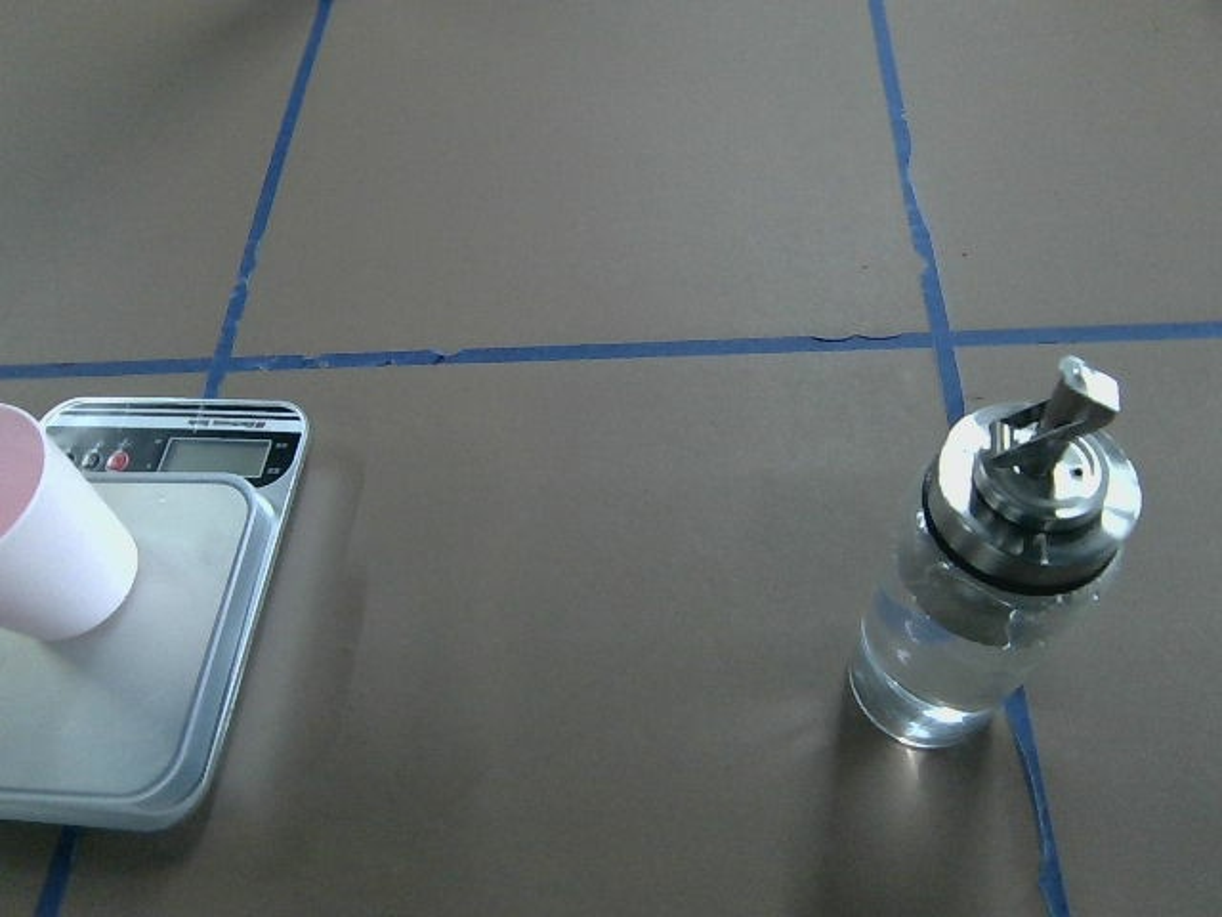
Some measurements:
<question>The pourer cap at [1033, 495]: how wide?</question>
<answer>about 5.1 centimeters</answer>
<question>How far off is the pourer cap at [1033, 495] from whoever took this picture?</question>
<answer>about 22.4 centimeters</answer>
